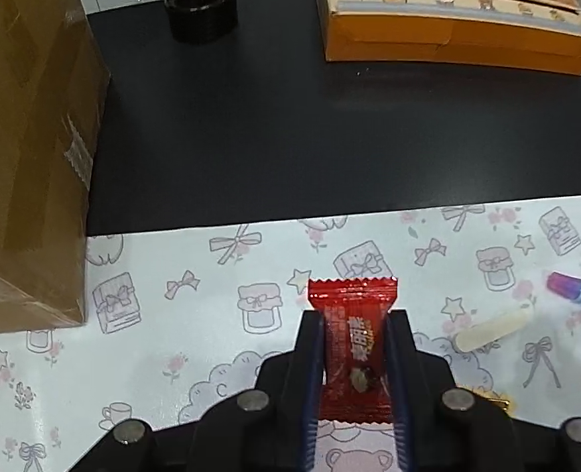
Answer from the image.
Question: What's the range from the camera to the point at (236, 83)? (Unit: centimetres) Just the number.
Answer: 38.1

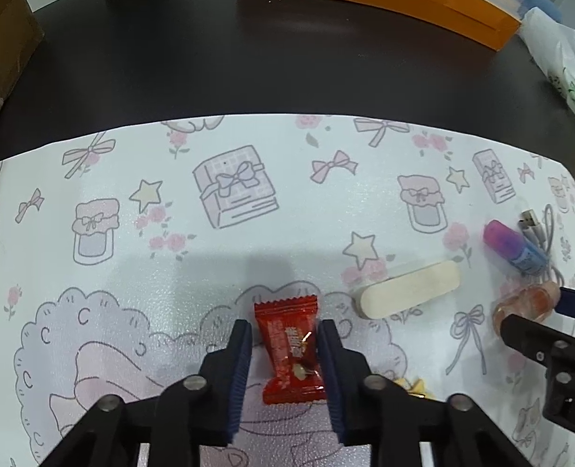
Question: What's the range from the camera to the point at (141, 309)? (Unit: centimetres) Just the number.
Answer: 12.3

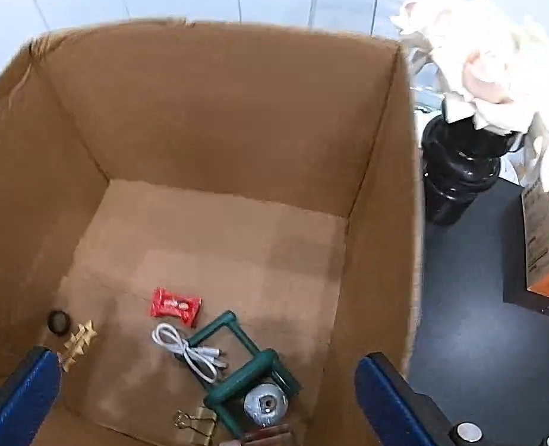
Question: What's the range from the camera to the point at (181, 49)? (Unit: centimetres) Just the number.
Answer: 23.3

